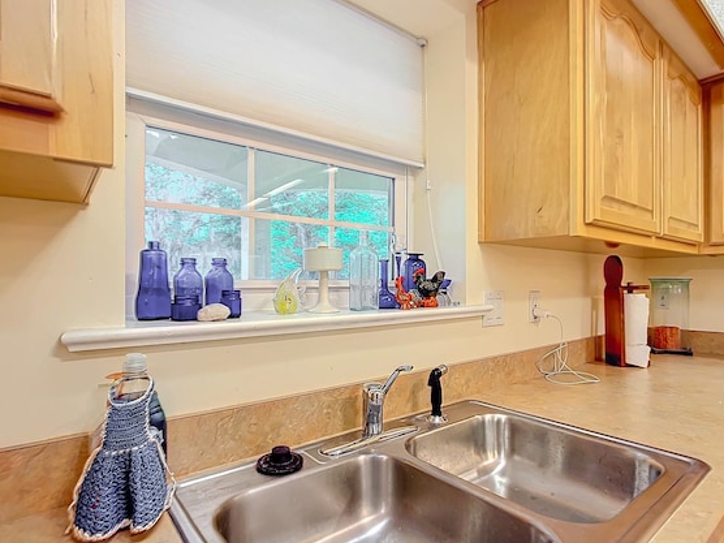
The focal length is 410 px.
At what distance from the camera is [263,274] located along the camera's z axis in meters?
1.19

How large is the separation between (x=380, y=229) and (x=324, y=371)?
2.11ft

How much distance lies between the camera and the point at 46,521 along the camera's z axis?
64cm

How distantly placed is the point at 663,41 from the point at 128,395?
2073 mm

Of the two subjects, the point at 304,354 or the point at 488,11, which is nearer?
the point at 304,354

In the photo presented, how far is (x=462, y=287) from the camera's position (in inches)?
53.6

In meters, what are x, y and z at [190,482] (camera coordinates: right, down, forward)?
(-0.32, 0.40, 0.77)

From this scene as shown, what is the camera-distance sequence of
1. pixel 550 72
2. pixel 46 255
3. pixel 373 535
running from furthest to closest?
1. pixel 550 72
2. pixel 373 535
3. pixel 46 255

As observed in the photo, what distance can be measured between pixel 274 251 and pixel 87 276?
0.54 meters

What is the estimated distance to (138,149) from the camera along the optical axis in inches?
38.5

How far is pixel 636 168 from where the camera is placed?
4.55 feet

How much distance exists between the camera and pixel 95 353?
72 centimetres

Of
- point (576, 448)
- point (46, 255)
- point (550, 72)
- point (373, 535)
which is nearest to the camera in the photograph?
point (46, 255)

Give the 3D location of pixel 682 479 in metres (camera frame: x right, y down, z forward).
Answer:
(0.61, 0.40, 0.77)

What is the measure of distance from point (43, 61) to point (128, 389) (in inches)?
18.3

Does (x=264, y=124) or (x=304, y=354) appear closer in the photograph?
(x=304, y=354)

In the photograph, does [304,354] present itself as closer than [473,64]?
Yes

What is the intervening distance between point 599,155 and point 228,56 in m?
1.08

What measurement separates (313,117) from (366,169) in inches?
10.6

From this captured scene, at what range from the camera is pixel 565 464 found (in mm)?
1023

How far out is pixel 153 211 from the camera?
1.02m

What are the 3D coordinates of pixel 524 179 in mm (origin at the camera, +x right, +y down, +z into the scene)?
(512, -291, 1301)

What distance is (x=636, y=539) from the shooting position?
23.4 inches
